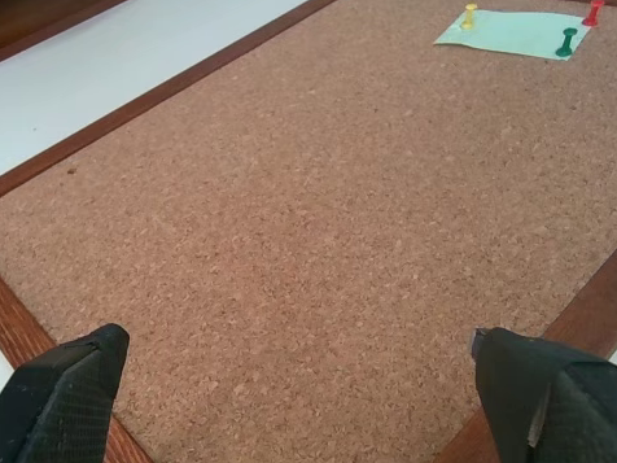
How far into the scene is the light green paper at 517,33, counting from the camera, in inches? 11.6 in
